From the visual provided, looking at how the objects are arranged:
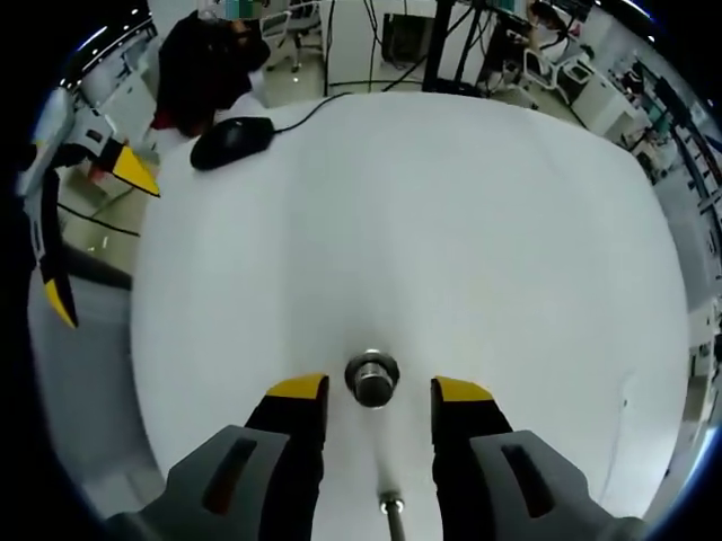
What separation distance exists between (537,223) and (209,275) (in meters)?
0.322

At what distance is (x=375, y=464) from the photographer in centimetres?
14.0

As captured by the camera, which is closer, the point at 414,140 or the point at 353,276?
the point at 353,276

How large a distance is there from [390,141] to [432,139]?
0.155 ft

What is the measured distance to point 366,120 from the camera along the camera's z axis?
0.754 feet

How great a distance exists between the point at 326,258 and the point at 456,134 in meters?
0.204

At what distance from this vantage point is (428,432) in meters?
0.148

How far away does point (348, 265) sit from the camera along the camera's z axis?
0.184 metres

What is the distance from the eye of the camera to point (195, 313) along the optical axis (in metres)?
0.170

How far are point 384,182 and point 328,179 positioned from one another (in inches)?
1.99

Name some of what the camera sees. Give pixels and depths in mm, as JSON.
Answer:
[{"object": "white table", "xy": [451, 202], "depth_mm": 202}, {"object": "large upright steel bolt", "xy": [370, 379], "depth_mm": 100}]

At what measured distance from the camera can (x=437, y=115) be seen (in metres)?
0.236

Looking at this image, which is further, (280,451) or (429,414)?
(429,414)

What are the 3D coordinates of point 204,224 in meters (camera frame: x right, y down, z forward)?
(-0.162, -0.051, 0.194)

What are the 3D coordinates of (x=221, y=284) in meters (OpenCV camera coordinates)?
(-0.125, 0.007, 0.178)

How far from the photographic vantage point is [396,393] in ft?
0.515

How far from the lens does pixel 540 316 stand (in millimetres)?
173

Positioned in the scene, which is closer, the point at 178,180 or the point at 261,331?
the point at 261,331
